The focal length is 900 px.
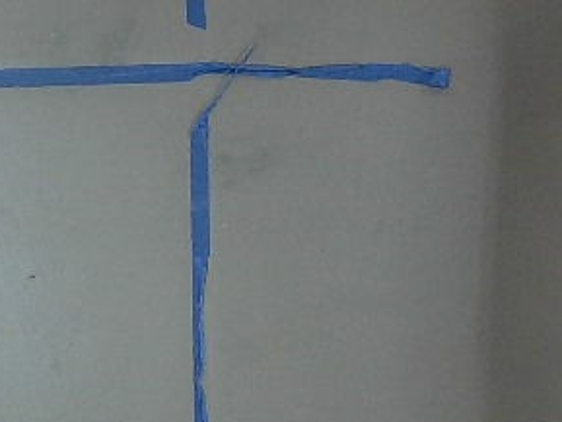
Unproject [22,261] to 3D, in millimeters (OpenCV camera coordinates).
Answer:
(-140, 28, 481)

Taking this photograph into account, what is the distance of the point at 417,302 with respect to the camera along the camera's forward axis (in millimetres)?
518

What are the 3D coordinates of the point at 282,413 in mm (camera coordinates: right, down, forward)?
(0, 113, 519)

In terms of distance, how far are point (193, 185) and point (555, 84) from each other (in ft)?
0.661

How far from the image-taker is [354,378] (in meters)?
0.521

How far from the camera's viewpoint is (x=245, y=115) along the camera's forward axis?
48.3 cm

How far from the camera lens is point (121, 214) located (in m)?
0.484

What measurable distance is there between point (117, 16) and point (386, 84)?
5.81 inches

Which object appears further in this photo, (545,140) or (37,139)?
(545,140)

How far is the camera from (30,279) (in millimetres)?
483

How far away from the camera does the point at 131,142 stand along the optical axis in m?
0.477

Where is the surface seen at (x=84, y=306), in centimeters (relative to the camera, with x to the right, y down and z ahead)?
(-10.8, 5.3, 49.0)

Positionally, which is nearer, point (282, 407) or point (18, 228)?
point (18, 228)

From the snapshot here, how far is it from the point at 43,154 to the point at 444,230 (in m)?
0.222

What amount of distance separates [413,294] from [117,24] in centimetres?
21.9

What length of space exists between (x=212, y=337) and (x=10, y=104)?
0.169m

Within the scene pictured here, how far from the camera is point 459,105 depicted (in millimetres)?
499

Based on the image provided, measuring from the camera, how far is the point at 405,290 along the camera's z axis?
51.5 cm

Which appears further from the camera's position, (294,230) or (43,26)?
(294,230)

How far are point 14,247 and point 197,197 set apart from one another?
0.338ft

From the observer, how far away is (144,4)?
18.28 inches
